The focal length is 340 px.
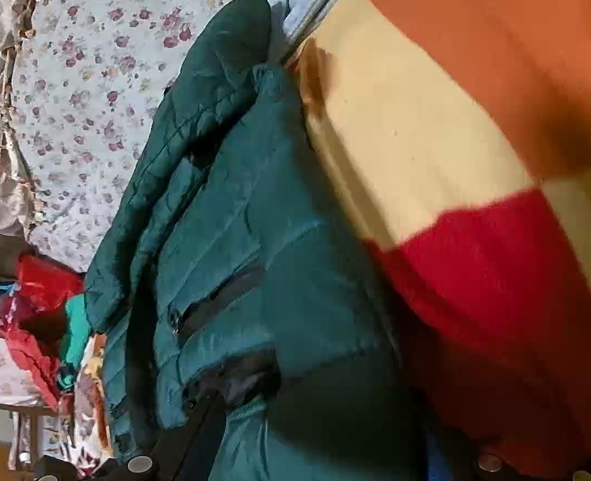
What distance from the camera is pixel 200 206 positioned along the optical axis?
0.247 meters

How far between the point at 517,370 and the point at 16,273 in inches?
46.19

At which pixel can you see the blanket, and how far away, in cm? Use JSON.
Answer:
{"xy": [496, 150], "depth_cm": 10.2}

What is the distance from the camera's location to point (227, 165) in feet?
0.733

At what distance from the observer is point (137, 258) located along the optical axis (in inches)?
12.46

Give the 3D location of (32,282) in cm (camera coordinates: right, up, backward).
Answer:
(-79.0, -7.7, -79.2)

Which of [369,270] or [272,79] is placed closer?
[369,270]

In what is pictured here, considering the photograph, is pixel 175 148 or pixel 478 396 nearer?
pixel 478 396

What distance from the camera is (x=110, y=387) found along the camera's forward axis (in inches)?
14.78

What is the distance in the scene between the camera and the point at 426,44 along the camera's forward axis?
0.145 m

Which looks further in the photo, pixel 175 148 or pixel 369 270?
pixel 175 148

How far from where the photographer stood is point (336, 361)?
0.106 m

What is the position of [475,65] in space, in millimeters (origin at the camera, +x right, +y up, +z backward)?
(73, 78, -116)

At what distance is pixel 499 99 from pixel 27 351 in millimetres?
1012

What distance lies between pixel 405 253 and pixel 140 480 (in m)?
0.111

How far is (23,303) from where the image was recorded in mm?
750

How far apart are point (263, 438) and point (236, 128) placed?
202mm

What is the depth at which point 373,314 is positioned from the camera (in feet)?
0.349
